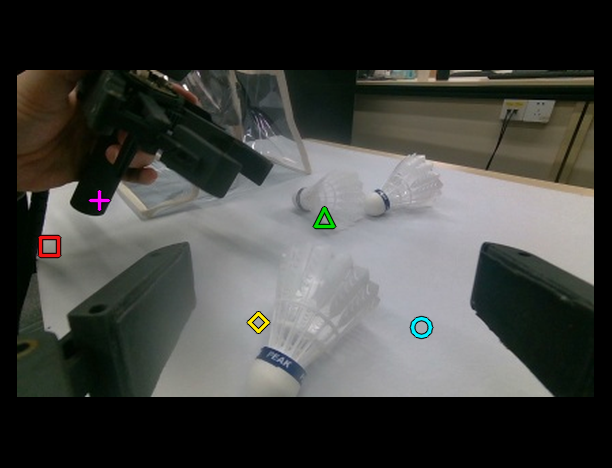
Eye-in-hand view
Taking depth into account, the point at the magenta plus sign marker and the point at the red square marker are 13.2 cm apart.
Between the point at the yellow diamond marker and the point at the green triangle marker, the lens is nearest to the point at the yellow diamond marker.
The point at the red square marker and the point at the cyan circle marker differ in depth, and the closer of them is the point at the cyan circle marker.
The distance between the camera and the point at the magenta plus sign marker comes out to 22.1 cm.
